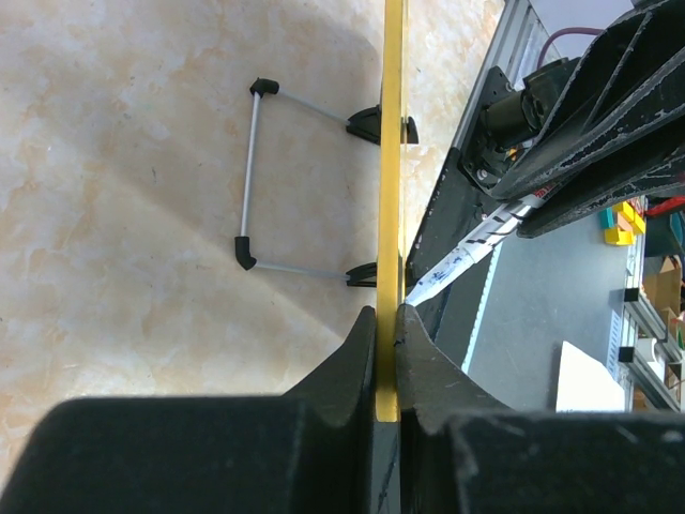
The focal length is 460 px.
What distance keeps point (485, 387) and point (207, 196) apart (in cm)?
36.3

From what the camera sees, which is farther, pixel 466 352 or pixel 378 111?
pixel 466 352

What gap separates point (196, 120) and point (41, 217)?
0.398 feet

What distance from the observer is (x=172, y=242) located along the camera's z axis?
0.323 m

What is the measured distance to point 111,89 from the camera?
31.4cm

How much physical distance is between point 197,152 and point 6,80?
11.0 cm

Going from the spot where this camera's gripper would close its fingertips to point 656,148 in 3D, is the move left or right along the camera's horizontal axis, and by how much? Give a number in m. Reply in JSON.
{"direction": "right", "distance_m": 0.082}

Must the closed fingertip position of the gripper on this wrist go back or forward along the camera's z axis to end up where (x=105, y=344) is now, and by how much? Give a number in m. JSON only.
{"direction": "forward", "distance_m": 0.142}

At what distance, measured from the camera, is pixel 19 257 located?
271mm

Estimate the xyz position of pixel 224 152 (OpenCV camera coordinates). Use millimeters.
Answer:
(-88, -78, 357)

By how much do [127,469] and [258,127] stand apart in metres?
0.369

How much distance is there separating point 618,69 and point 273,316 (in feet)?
0.925

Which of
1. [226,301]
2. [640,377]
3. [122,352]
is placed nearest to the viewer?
[122,352]

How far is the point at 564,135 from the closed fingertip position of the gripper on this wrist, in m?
0.091

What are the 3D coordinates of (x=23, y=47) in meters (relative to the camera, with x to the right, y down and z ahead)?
(-0.185, -0.122, 0.287)

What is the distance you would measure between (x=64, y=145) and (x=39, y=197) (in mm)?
36

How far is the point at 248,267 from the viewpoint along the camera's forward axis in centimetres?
35.3

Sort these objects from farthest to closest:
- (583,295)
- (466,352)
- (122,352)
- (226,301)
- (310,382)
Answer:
(583,295) > (466,352) > (226,301) > (122,352) > (310,382)

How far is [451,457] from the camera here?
0.032 metres

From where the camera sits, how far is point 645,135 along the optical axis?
0.445 ft

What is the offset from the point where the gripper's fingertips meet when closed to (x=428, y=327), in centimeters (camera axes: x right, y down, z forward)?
(7.4, 5.3, 32.1)

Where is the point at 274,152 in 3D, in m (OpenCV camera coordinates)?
(-0.055, -0.085, 0.385)

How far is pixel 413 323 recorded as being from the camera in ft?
0.412

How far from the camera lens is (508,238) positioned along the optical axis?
1.940ft

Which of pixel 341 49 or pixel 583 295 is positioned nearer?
pixel 341 49

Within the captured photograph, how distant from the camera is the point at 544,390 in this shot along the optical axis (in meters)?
0.588

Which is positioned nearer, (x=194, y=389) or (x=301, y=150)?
(x=194, y=389)
